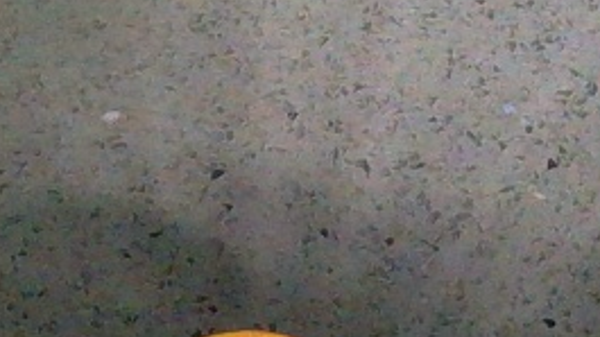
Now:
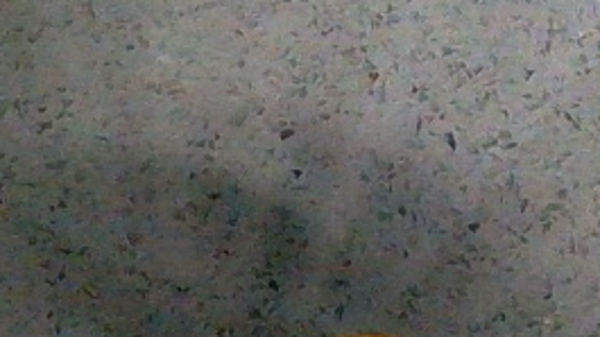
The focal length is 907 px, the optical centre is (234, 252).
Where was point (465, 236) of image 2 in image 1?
[382, 250]
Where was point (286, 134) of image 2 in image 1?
[217, 174]
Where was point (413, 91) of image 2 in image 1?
[328, 125]
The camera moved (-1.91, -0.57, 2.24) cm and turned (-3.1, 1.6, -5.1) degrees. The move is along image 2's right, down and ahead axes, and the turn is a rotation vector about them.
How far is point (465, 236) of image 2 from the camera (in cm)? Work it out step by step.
Same point in image 1: (382, 250)
Lens distortion: small
Corrected for the turn = (382, 250) rotated by (3.1, -1.6, 5.1) degrees = (358, 213)
Shift in x = 358 - 465 = -107 px
Pixels from centre = 358 - 234 = 124 px
Depth = (focal length · move right - pixels from centre · move ahead) / shift = (907 · (-1.91) - 124 · 2.24) / (-107) = (-1732.37 - 277.76) / (-107) = -2010.13 / (-107) = 18.8 cm
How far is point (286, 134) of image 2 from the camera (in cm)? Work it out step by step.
Same point in image 1: (217, 174)
Lens distortion: small
Corrected for the turn = (217, 174) rotated by (3.1, -1.6, 5.1) degrees = (201, 122)
Shift in x = 201 - 286 = -85 px
Pixels from centre = 201 - 234 = -33 px
Depth = (focal length · move right - pixels from centre · move ahead) / shift = (907 · (-1.91) - (-33) · 2.24) / (-85) = (-1732.37 - (-73.92)) / (-85) = -1658.45 / (-85) = 19.5 cm
